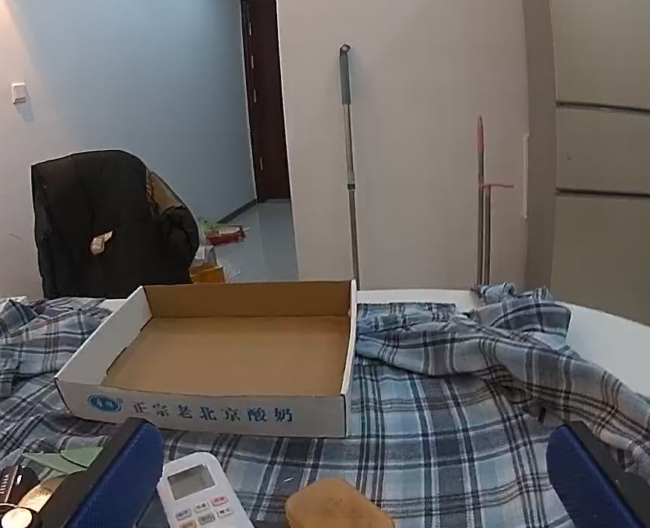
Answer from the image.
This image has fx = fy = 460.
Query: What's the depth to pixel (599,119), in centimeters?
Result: approx. 104.4 cm
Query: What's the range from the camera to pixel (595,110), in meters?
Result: approx. 1.039 m
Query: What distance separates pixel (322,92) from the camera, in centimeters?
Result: approx. 167.4 cm
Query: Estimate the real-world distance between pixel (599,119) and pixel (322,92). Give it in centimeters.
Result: approx. 101.5 cm
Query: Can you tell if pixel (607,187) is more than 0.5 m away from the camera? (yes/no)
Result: yes
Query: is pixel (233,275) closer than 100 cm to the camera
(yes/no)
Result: no
